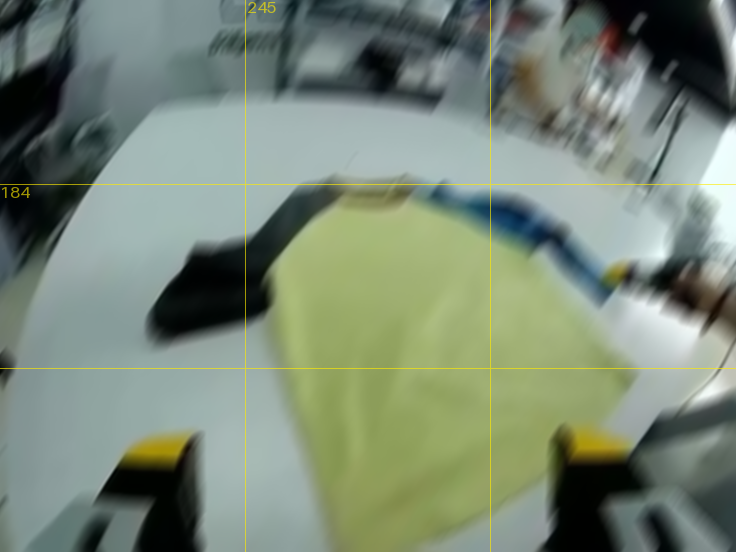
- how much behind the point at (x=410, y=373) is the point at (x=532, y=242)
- The extra depth of the point at (x=532, y=242) over the point at (x=410, y=373) is 0.197 meters.
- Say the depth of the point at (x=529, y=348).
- The distance between the lens and the point at (x=529, y=348) is 0.290 meters.
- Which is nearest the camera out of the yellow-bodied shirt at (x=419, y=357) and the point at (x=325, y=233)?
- For the yellow-bodied shirt at (x=419, y=357) versus the point at (x=325, y=233), closer to the camera is the yellow-bodied shirt at (x=419, y=357).
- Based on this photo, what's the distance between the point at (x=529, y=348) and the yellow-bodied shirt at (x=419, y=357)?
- Measured in 3D, the distance from the point at (x=529, y=348) to the yellow-bodied shirt at (x=419, y=357) is 0.125 meters.
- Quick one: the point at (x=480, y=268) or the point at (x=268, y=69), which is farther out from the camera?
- Of the point at (x=268, y=69) and the point at (x=480, y=268), the more distant from the viewpoint is the point at (x=268, y=69).
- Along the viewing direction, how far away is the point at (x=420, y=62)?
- From the lens, the point at (x=420, y=62) is about 2.236 meters away.
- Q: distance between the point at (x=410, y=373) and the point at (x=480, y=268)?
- Taking depth into account, the point at (x=410, y=373) and the point at (x=480, y=268) are 0.182 meters apart.
